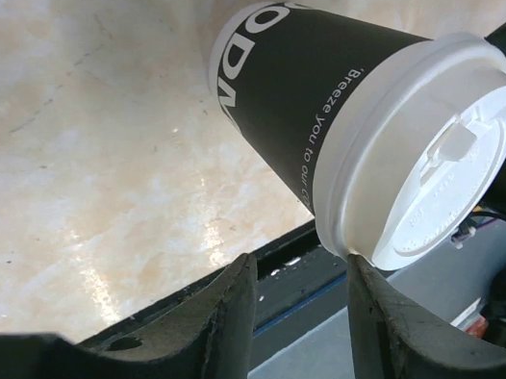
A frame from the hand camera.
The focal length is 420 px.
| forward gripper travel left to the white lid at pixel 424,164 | 0.5 cm |
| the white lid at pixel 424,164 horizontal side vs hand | right |
